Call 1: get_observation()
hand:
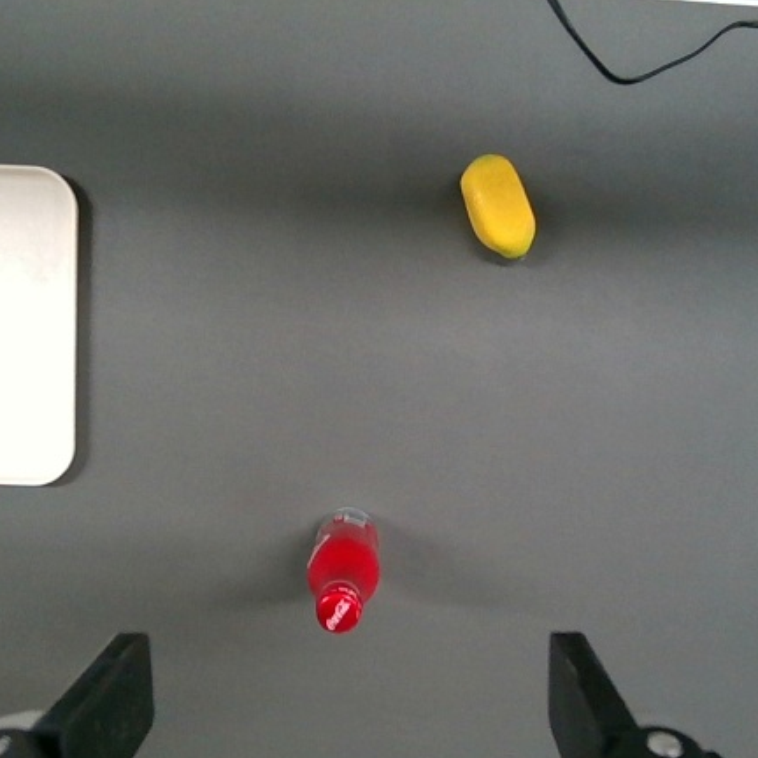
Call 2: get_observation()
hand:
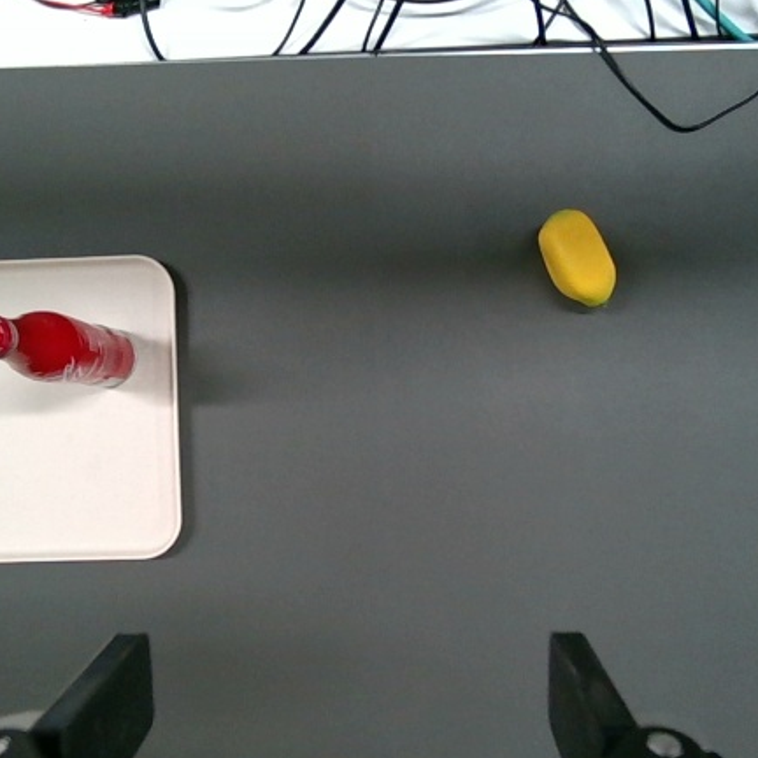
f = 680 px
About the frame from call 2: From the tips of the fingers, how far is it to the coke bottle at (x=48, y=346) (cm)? ~39.8 centimeters.
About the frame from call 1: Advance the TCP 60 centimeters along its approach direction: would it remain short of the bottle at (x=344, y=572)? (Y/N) N.
